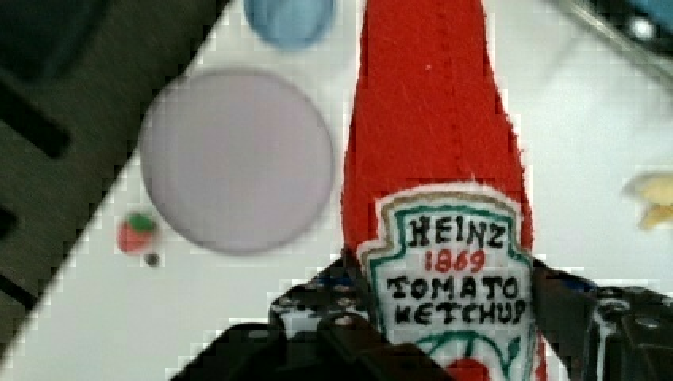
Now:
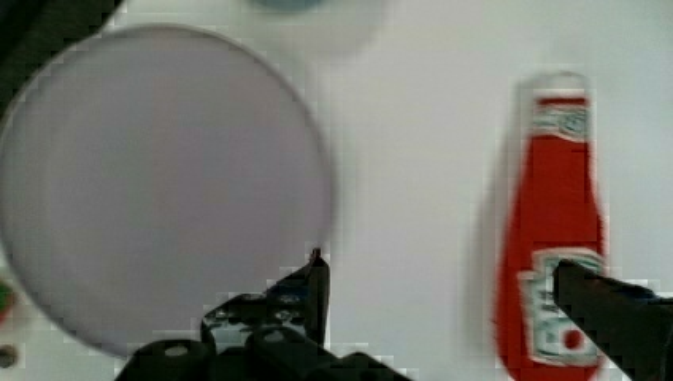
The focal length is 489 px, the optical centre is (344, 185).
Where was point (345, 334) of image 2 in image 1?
hidden
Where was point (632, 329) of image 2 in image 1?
on the gripper
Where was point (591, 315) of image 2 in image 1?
on the gripper
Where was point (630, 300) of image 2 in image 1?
on the gripper
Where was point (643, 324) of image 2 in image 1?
on the gripper
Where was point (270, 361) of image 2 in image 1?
on the gripper
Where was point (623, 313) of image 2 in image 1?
on the gripper
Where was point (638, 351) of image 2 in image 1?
on the gripper
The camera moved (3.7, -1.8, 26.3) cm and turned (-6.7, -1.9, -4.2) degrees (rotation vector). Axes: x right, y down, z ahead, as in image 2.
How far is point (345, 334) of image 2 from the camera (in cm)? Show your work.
Match in image 1: hidden, so can't triangulate
Depth by eye ≈ 33.1 cm
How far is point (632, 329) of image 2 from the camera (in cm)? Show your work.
Match in image 1: it moves with the camera, so can't triangulate
Depth by eye ≈ 12.7 cm
